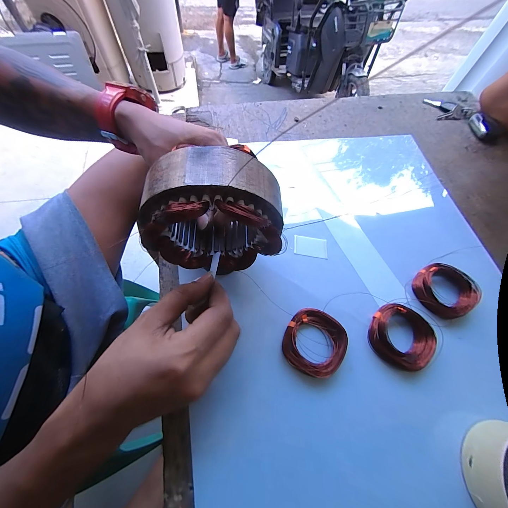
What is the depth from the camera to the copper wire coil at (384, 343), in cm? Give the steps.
Edge pixels: (372, 317), (432, 357)
Physical size across the view ≈ 7.8 cm
Size in the image = √((432 − 372)² + (357 − 317)²) = 72 px
Focal length ≈ 230 px
Depth = focal length × physical size ÷ size in the image = 230 × 7.8 ÷ 72 = 24.9 cm
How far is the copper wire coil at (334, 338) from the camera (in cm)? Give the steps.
Edge pixels: (285, 329), (344, 358)
Physical size across the view ≈ 6.8 cm
Size in the image = √((344 − 285)² + (358 − 329)²) = 66 px
Depth = focal length × physical size ÷ size in the image = 230 × 6.8 ÷ 66 = 23.7 cm
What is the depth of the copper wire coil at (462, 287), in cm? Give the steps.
Edge pixels: (422, 268), (468, 313)
Physical size across the view ≈ 7.6 cm
Size in the image = √((468 − 422)² + (313 − 268)²) = 64 px
Depth = focal length × physical size ÷ size in the image = 230 × 7.6 ÷ 64 = 27.3 cm
